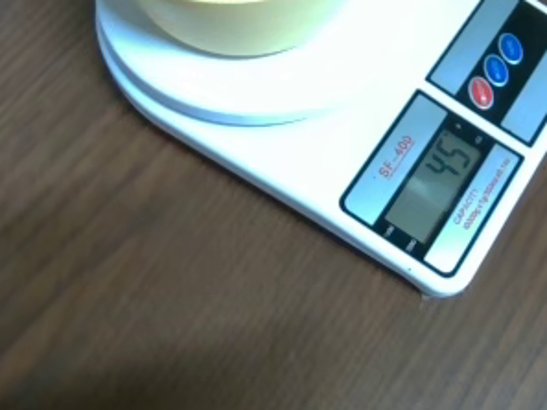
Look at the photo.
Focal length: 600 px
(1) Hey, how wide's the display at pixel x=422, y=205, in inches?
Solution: approximately 0.8 in
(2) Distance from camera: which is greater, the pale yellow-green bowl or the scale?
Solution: the scale
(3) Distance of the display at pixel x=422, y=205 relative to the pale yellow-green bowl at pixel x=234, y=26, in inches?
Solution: approximately 3.9 in
